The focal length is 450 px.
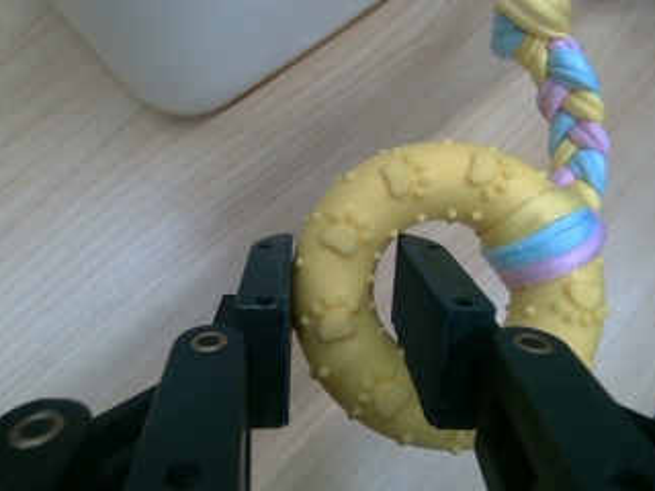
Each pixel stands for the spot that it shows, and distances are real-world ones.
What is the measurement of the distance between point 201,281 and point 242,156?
0.214 ft

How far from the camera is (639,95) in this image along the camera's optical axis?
0.255 meters

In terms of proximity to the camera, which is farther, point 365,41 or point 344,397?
point 365,41

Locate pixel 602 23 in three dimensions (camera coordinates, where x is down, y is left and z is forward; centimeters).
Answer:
(-13.1, -16.1, 26.9)

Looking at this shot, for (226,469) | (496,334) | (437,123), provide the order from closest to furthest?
(226,469), (496,334), (437,123)

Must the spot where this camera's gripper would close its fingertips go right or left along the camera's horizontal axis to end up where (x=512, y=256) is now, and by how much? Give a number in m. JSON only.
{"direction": "right", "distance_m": 0.031}

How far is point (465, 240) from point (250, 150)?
11.3cm

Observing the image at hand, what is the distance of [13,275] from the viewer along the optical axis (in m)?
0.189

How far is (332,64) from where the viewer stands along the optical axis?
0.241 metres

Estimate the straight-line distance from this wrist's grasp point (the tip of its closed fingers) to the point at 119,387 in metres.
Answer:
0.123

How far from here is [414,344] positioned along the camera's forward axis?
84 mm

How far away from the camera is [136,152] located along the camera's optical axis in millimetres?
213

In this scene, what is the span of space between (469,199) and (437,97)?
177 mm

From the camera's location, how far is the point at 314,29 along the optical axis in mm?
229

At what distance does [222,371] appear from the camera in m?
0.062

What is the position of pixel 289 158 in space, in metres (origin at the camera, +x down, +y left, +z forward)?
(-0.043, 0.019, 0.221)

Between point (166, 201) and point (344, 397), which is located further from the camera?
point (166, 201)

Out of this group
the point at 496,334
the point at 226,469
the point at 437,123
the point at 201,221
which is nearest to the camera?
the point at 226,469

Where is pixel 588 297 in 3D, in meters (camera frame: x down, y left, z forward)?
(0.009, -0.046, 0.082)

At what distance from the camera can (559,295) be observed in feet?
0.270

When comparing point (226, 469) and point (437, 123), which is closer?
point (226, 469)

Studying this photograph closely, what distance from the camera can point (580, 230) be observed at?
0.265ft

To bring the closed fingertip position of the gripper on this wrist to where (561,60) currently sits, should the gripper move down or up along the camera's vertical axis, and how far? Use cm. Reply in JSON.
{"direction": "up", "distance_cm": 4.5}

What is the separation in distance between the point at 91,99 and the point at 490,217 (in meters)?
0.214

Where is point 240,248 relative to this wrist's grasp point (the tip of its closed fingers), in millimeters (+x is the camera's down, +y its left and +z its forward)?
(-6, 43, 90)

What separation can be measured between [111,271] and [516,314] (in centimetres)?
17.1

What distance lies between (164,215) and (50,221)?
53 millimetres
